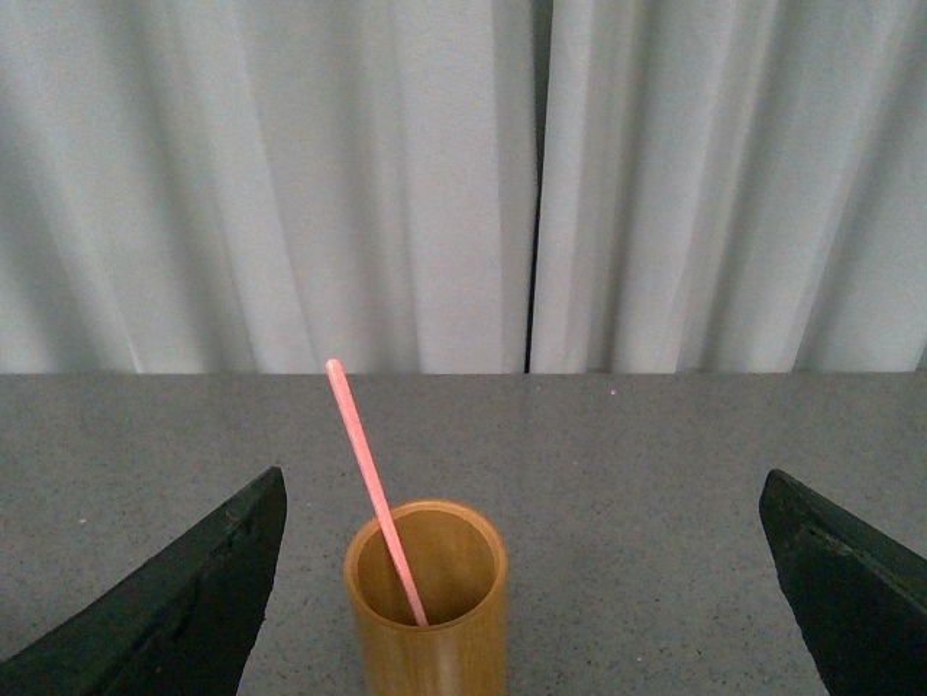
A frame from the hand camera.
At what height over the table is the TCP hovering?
approx. 29.0 cm
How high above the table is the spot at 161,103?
approx. 29.7 cm
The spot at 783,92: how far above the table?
approx. 29.8 cm
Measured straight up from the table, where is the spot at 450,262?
approx. 13.8 cm
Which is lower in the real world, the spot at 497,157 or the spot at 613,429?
the spot at 613,429
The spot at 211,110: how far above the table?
approx. 29.3 cm
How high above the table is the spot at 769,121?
approx. 27.2 cm
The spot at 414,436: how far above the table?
approx. 0.0 cm
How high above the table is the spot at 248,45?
approx. 34.6 cm
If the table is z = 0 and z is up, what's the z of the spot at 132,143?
approx. 26.4 cm
